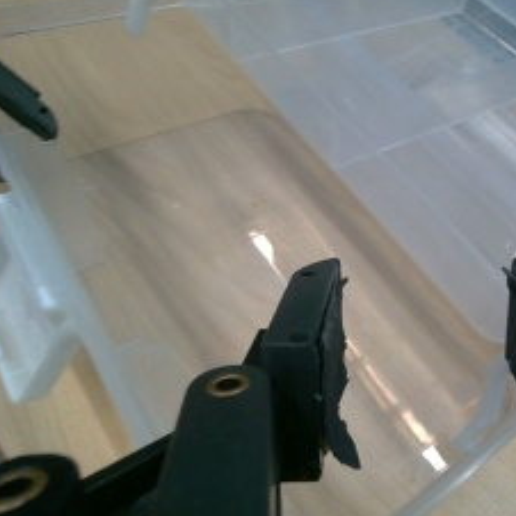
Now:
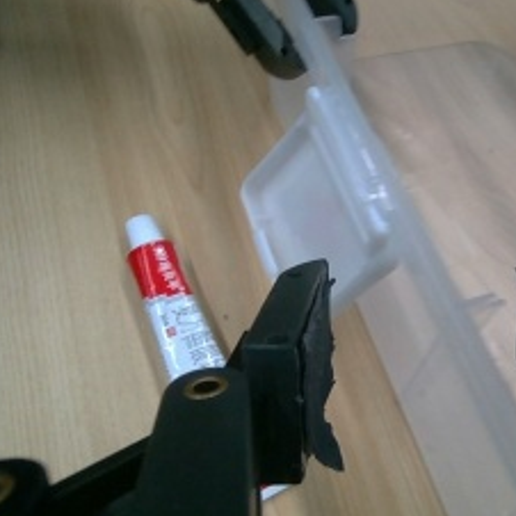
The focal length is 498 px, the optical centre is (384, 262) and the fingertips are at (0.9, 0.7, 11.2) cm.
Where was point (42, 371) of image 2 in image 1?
out of view
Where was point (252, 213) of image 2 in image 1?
out of view
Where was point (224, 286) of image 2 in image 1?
out of view
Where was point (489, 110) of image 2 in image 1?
[254, 169]
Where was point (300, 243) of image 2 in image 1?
[34, 325]
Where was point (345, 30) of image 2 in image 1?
[48, 136]
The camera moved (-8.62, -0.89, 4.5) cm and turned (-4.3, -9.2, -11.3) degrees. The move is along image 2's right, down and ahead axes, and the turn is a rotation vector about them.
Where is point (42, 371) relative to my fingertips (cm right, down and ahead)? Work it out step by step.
In image 1: out of view, so can't triangulate
Depth by eye ~ 20.3 cm
Right of the camera ~ -14.1 cm
Down from the camera ~ 4.5 cm
From the fingertips = (right, down, depth) - fingertips = (-14.1, 4.5, 20.3) - (0.9, 0.7, 11.2) = (-15.0, 3.8, 9.1) cm
Would closing now pinch that exact spot? no
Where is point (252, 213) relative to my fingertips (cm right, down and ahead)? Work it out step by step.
In image 1: out of view, so can't triangulate
Depth by eye ~ 19.4 cm
Right of the camera = (x - centre x) * depth / focal length = (252 - 384) * 19.4 / 498 = -5.1 cm
Down from the camera = (y - centre y) * depth / focal length = (213 - 262) * 19.4 / 498 = -1.9 cm
From the fingertips = (right, down, depth) - fingertips = (-5.1, -1.9, 19.4) - (0.9, 0.7, 11.2) = (-6.0, -2.6, 8.2) cm
Would closing now pinch that exact spot? no
